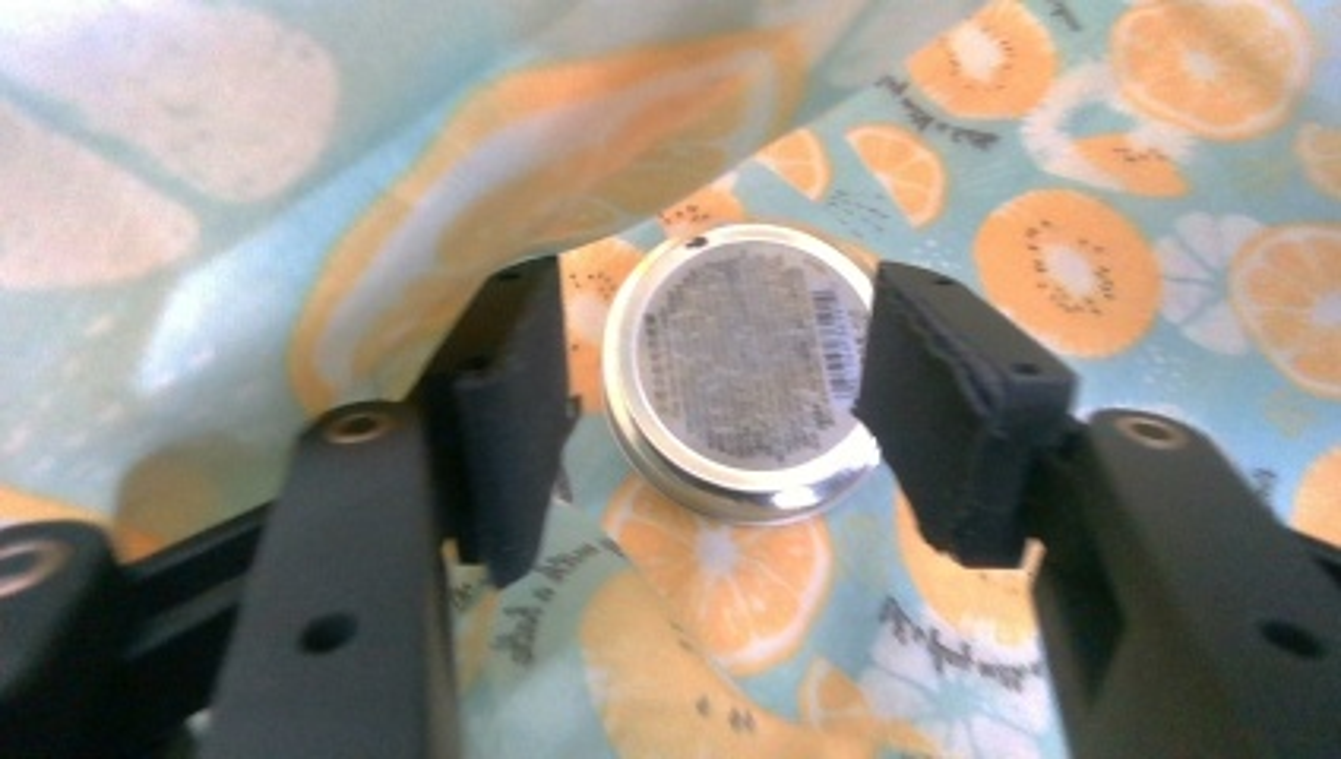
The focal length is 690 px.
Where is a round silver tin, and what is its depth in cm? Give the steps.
Position in the image: (738, 365)
Opposite edges: (731, 225), (746, 522)
Span in pixels = sqrt((746 - 731)^2 + (522 - 225)^2) = 297 px
True span: about 6.7 cm
Depth = focal length * true span / span in pixels = 690 * 6.7 / 297 = 15.6 cm
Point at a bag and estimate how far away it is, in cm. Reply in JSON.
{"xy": [1076, 270], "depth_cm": 18.0}
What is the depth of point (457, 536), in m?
0.084
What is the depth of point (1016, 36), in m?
0.203
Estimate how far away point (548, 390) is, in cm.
9.7
